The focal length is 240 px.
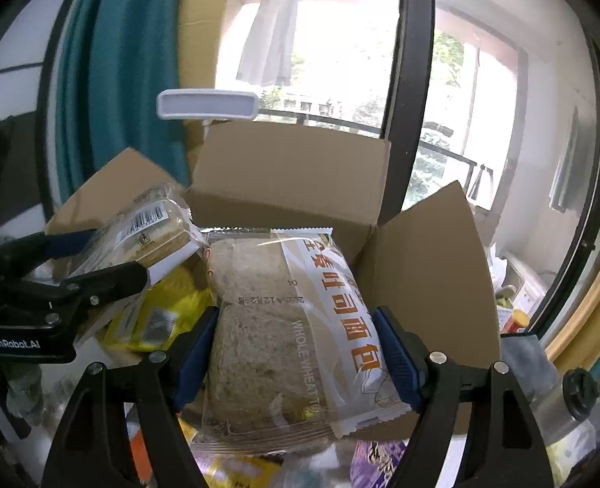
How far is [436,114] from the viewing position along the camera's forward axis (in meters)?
1.76

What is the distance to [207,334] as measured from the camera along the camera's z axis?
8.8cm

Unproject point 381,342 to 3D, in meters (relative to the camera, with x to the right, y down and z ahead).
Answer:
(0.035, 0.043, 0.094)

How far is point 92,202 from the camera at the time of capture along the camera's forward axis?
0.685ft

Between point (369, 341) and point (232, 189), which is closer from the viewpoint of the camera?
point (369, 341)

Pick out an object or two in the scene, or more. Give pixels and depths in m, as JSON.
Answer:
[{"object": "open cardboard box", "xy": [289, 176], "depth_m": 0.296}, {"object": "whole wheat bread pack", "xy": [292, 332], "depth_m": 0.094}, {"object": "yellow bag", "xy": [160, 316], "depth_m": 0.181}]

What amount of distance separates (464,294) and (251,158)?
11.35 inches

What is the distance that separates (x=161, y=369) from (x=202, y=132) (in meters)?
0.39

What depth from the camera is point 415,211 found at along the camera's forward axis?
8.64 inches

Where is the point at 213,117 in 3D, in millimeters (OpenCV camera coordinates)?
(-125, -184, 299)

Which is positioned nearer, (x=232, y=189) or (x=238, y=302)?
(x=238, y=302)

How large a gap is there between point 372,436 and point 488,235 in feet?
7.23

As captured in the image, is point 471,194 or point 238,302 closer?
point 238,302

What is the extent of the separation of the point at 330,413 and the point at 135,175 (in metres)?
0.34

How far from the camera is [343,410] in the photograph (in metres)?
0.07

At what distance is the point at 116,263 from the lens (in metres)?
0.11

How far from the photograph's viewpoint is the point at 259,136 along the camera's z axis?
0.30m

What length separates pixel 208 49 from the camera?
10.82 inches
